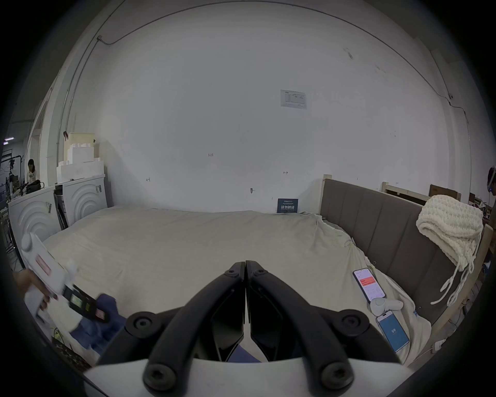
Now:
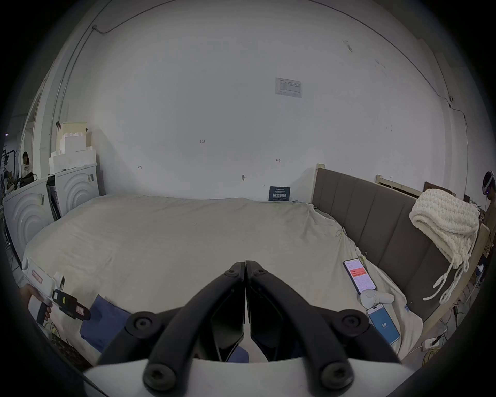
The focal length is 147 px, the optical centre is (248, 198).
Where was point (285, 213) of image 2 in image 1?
[294, 225]
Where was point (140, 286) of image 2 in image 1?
[153, 299]
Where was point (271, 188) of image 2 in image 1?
[279, 200]
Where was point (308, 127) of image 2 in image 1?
[313, 138]
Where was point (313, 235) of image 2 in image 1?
[323, 246]
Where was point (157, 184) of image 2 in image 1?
[166, 197]
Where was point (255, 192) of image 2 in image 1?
[263, 205]
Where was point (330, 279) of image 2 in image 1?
[340, 289]
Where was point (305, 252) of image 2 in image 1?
[315, 263]
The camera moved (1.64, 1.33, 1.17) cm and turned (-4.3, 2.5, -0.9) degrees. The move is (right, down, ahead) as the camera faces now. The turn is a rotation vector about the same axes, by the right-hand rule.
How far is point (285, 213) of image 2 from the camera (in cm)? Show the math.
In image 1: (294, 225)
Lens distortion: small
With the camera's turn undone = (294, 225) rotated by (4.3, -2.5, 0.9) degrees = (286, 214)
Shift in x = 286 - 285 = 1 px, too small to triangulate
Depth ≈ 90.4 cm
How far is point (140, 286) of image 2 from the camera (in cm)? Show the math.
In image 1: (153, 299)
Lens distortion: too large to triangulate
Depth ≈ 31.8 cm
